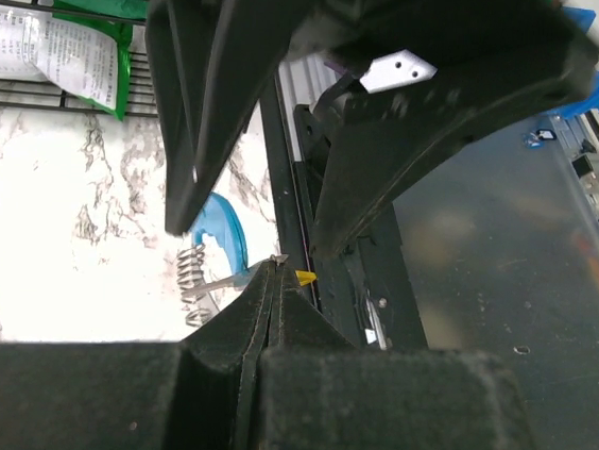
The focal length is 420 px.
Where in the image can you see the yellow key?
[304, 276]

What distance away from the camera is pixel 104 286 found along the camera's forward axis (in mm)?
406

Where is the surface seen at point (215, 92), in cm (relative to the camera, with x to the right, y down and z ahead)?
(-2.3, -3.6, 11.1)

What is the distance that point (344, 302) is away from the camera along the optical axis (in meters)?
0.48

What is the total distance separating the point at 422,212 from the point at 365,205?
1.386 feet

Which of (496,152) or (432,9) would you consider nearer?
(432,9)

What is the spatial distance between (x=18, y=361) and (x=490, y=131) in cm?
15.3

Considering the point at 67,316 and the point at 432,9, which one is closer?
the point at 432,9

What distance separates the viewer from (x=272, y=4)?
95 mm

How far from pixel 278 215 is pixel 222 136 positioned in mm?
379

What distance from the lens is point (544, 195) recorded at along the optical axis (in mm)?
660

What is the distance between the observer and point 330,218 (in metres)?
0.19

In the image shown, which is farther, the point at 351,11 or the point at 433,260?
the point at 433,260

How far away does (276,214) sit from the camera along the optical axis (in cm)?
50.2

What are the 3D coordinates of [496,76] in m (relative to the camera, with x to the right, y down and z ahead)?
(0.063, -0.048, 0.132)

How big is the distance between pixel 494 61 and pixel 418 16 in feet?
0.10

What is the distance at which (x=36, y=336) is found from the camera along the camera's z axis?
1.215 feet

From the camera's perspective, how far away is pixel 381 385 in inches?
1.28
